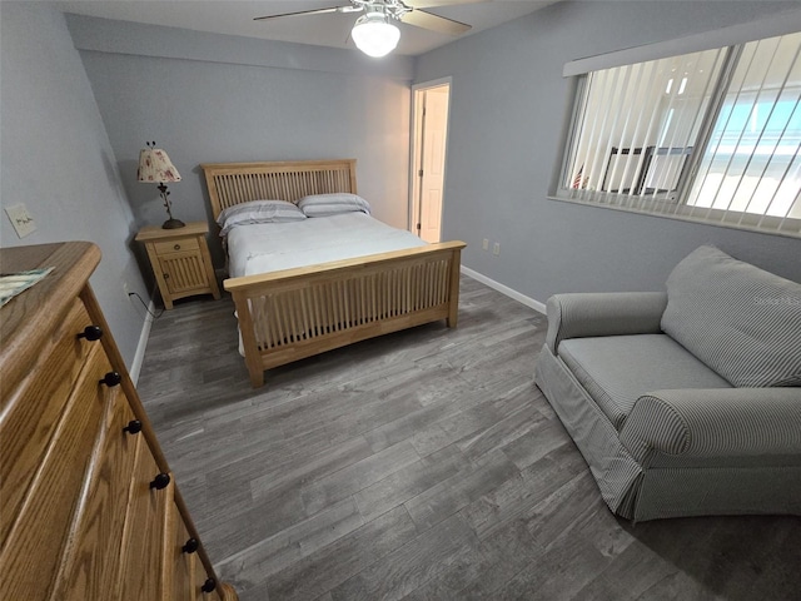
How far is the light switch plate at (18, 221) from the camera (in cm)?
138.3
